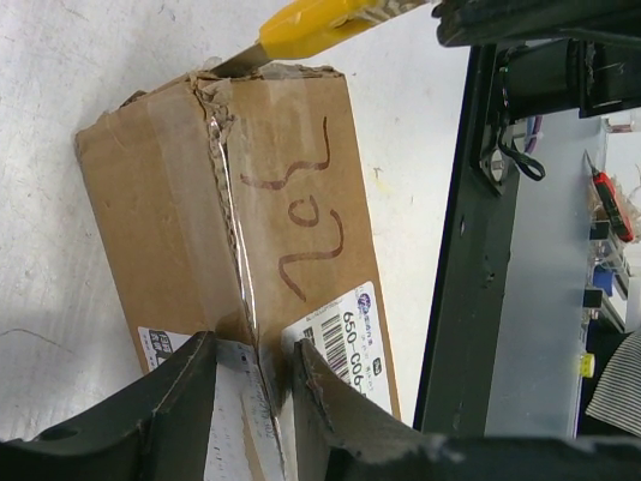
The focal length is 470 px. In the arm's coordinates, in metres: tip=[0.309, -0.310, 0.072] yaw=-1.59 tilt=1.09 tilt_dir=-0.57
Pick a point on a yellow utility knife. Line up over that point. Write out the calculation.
Yellow utility knife: pixel (309, 26)
Spot straight below the gripper: (251, 347)
Error right in the picture ≈ -0.020 m, after correcting for the viewing angle (in raw pixels, the point is right of the landing spot)
Error up in the picture ≈ 0.077 m
Picture right, in the arm's axes = (cos(yaw), sin(yaw)) = (cos(-1.59), sin(-1.59)) = (-0.019, -1.000)
Picture up, in the arm's axes = (-sin(yaw), cos(yaw)) = (1.000, -0.019)
Move = error right × picture right + error up × picture up = -0.020 × (-0.019, -1.000) + 0.077 × (1.000, -0.019) = (0.077, 0.019) m
Goal = tip + move = (0.309, -0.310) + (0.077, 0.019) = (0.386, -0.291) m
Distance to move = √(0.077² + 0.019²) = 0.079 m
Lined up to begin with (within 0.02 m)? 0.079 ≥ 0.02, so no
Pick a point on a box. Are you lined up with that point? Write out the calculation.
Box: pixel (226, 182)
Spot straight below the gripper: (251, 347)
Error right in the picture ≈ -0.021 m
Error up in the picture ≈ 0.047 m
Picture right, in the arm's axes = (cos(yaw), sin(yaw)) = (cos(-1.59), sin(-1.59)) = (-0.019, -1.000)
Picture up, in the arm's axes = (-sin(yaw), cos(yaw)) = (1.000, -0.019)
Move = error right × picture right + error up × picture up = -0.021 × (-0.019, -1.000) + 0.047 × (1.000, -0.019) = (0.047, 0.020) m
Goal = tip + move = (0.309, -0.310) + (0.047, 0.020) = (0.356, -0.290) m
Distance to move = √(0.047² + 0.020²) = 0.051 m
Lined up (within 0.02 m)? 0.051 ≥ 0.02, so no
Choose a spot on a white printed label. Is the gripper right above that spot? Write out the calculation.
White printed label: pixel (343, 329)
Spot straight below the gripper: (251, 347)
Error right in the picture ≈ 0.032 m
Error up in the picture ≈ 0.005 m
Picture right, in the arm's axes = (cos(yaw), sin(yaw)) = (cos(-1.59), sin(-1.59)) = (-0.019, -1.000)
Picture up, in the arm's axes = (-sin(yaw), cos(yaw)) = (1.000, -0.019)
Move = error right × picture right + error up × picture up = 0.032 × (-0.019, -1.000) + 0.005 × (1.000, -0.019) = (0.004, -0.032) m
Goal = tip + move = (0.309, -0.310) + (0.004, -0.032) = (0.313, -0.342) m
Distance to move = √(0.004² + (-0.032)²) = 0.032 m
Lined up (within 0.02 m)? 0.032 ≥ 0.02, so no
